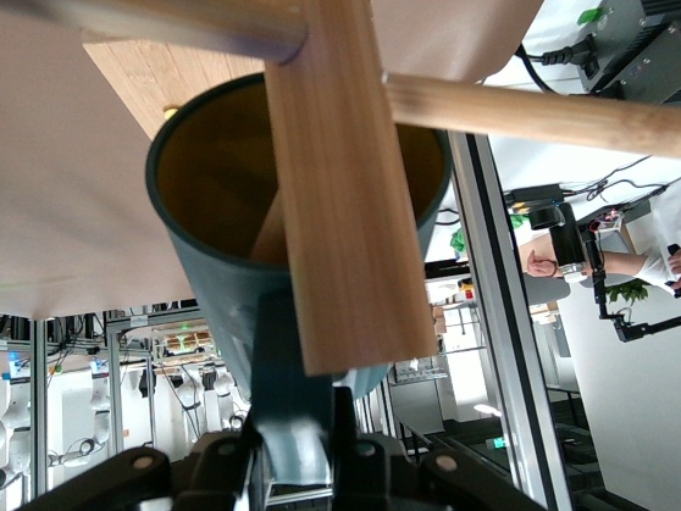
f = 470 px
What's the z-distance of point x=306, y=20 from the camera? Answer: 89 mm
If I'm looking through this camera, how far away is point x=424, y=171? Answer: 132 mm
Let me know the depth of point x=408, y=338. Answer: 78 mm
What distance separates point x=551, y=128 from the camera? Answer: 99 mm
